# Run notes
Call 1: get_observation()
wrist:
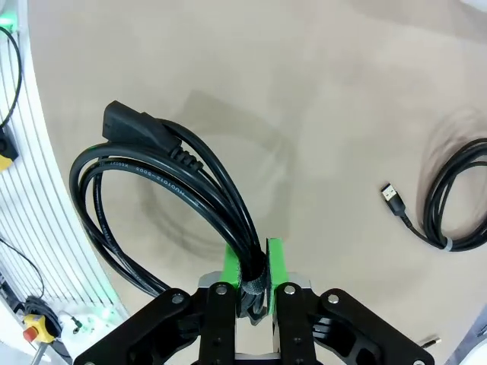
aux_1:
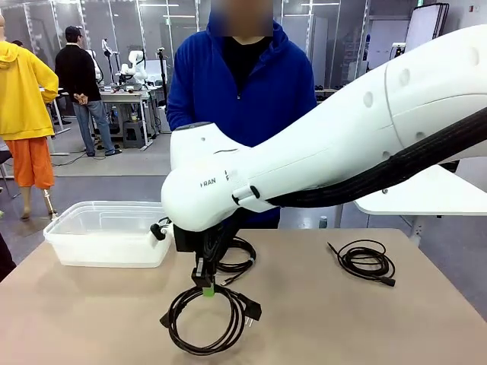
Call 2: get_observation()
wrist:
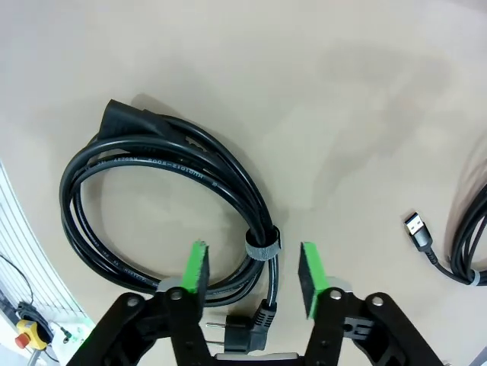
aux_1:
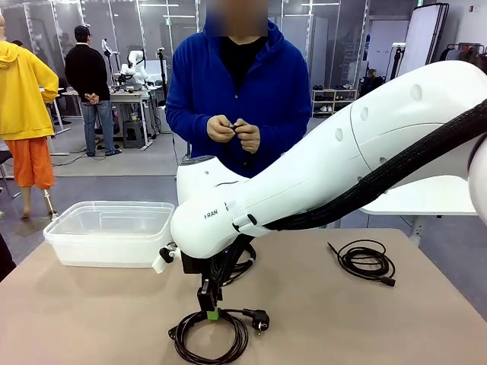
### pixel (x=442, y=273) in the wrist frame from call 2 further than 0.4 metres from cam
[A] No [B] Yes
[A]

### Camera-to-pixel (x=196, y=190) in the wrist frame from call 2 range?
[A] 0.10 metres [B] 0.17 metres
[B]

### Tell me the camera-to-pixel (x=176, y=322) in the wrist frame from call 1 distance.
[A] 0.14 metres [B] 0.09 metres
[B]

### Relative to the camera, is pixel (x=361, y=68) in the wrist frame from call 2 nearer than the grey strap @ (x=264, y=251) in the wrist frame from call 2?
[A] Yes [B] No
[A]

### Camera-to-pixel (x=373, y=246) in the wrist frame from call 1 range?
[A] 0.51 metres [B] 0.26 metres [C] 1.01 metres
[B]

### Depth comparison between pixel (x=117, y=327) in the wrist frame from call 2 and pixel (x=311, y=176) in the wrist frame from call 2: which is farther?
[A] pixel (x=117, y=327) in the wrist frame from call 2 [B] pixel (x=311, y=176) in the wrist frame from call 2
[B]

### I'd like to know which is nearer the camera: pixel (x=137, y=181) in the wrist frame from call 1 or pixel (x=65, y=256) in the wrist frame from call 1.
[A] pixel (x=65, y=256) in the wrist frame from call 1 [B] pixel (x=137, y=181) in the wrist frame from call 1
[B]

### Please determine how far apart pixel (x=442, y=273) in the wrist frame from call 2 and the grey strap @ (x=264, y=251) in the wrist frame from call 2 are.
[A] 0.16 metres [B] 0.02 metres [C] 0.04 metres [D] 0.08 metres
[A]

